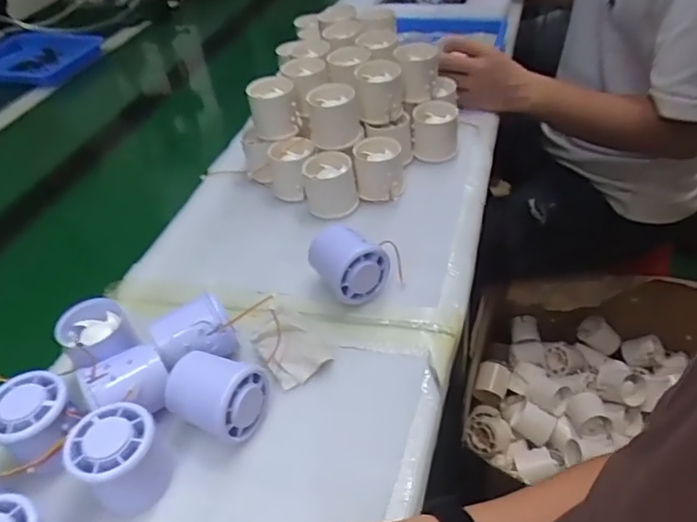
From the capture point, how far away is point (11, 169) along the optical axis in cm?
140.5

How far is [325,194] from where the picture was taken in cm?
63.6

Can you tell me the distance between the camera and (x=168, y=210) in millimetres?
1723

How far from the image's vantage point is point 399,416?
43.1 cm

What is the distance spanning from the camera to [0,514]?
33.7cm

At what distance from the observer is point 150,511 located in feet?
1.285

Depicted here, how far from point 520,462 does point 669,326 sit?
1.227ft

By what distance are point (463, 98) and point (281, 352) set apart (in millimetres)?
459

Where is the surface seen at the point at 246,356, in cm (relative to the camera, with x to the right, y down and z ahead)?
(-8.5, 8.0, 48.0)

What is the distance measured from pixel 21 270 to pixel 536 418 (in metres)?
1.412

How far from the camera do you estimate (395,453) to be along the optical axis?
0.409 meters

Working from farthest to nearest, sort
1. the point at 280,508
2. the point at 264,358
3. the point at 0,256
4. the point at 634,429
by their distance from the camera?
the point at 0,256
the point at 634,429
the point at 264,358
the point at 280,508

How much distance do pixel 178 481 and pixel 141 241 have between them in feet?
4.774

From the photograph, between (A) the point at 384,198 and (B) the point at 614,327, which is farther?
(B) the point at 614,327

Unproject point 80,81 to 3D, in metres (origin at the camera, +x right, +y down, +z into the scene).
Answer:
(-0.593, -0.397, 1.261)

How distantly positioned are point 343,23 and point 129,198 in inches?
41.41

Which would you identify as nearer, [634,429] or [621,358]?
[634,429]

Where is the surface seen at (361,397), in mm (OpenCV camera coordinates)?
(10, 106, 444)

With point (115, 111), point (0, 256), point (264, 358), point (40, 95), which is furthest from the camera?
point (0, 256)

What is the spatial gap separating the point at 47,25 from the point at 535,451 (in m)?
1.171

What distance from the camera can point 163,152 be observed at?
1531 millimetres

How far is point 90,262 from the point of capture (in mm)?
1692

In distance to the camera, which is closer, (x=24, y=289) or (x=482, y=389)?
(x=482, y=389)
